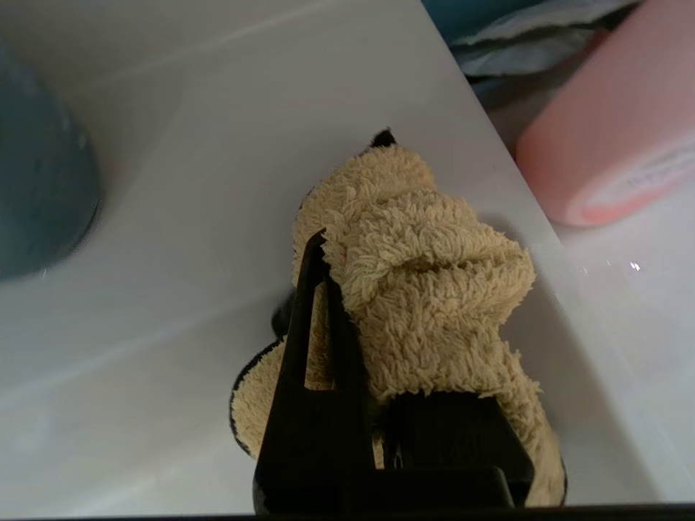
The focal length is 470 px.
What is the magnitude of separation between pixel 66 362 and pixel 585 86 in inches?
7.97

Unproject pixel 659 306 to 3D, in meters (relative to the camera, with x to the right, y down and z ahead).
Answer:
(0.152, 0.022, 0.232)

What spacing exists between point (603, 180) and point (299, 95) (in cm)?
11.9

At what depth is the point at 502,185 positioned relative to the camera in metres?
0.19

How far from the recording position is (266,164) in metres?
0.18

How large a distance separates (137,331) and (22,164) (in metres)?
0.07

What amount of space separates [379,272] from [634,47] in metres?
0.11

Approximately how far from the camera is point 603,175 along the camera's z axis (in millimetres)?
161

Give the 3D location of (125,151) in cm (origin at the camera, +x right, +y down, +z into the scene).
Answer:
(-8.9, -4.4, 18.2)

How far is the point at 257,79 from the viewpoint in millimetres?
192

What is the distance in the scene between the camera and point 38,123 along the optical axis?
141 mm

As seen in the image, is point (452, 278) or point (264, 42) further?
point (264, 42)

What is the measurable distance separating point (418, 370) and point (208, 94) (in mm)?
153

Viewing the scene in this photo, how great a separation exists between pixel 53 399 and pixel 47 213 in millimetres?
69

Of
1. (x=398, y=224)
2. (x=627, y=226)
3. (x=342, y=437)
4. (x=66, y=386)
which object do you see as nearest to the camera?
(x=342, y=437)

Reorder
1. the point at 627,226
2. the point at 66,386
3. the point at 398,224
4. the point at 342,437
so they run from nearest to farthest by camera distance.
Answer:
the point at 342,437, the point at 398,224, the point at 66,386, the point at 627,226

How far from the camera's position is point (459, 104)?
0.20m

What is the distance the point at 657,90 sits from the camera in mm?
138

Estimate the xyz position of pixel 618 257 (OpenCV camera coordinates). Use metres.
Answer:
(0.134, -0.002, 0.236)

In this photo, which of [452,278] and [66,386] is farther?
[66,386]

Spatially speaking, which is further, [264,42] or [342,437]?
[264,42]

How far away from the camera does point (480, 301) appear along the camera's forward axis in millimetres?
97

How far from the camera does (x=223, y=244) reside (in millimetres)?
176
